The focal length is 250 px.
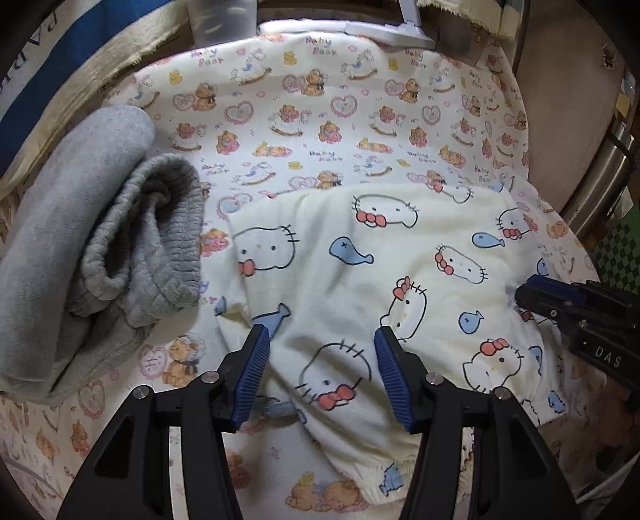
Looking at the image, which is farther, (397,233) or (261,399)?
(397,233)

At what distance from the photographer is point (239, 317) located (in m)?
0.138

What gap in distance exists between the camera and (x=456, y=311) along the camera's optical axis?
0.137 m

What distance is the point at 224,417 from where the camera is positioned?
0.062 m

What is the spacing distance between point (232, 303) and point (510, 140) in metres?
0.497

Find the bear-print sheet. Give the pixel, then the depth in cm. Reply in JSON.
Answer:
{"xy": [320, 119], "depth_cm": 27.5}

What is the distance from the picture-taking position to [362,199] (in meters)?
0.175

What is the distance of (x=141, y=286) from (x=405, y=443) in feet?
0.554

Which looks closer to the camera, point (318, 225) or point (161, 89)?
point (318, 225)

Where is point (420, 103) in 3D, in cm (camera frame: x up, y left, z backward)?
(22.9, -14.2, -26.6)

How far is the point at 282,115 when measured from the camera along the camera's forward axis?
26.3 cm

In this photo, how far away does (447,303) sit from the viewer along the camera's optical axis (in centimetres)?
14.1

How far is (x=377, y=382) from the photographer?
0.347 feet

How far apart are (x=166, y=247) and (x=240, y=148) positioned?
0.170m

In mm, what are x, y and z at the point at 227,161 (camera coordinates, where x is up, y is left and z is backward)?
(128, 110, -264)

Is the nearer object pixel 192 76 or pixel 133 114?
pixel 133 114

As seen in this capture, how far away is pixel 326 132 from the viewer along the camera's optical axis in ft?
0.936
